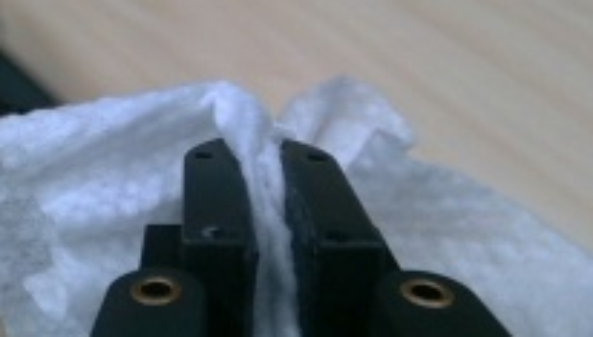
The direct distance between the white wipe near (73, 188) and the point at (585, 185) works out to 0.169 metres.
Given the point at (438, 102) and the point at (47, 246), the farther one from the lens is the point at (438, 102).
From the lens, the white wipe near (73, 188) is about 0.104 metres away.
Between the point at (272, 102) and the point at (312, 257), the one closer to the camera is the point at (312, 257).
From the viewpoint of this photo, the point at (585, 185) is 0.214 metres away.
